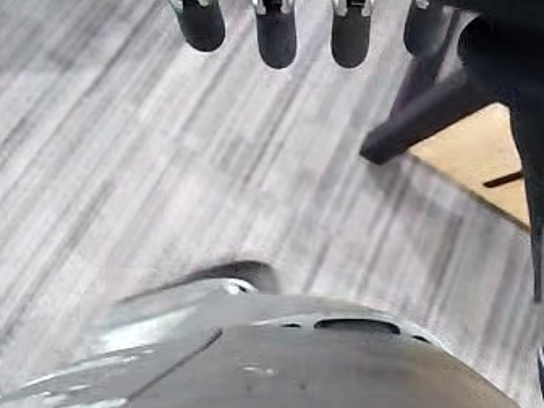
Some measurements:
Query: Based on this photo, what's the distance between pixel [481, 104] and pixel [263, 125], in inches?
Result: 13 in
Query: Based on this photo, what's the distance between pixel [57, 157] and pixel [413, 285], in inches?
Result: 20 in
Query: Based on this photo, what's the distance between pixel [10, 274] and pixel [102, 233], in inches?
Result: 4 in
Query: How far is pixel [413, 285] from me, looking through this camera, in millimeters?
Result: 702 mm
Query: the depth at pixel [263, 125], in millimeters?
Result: 715 mm
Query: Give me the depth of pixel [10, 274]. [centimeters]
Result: 62 cm
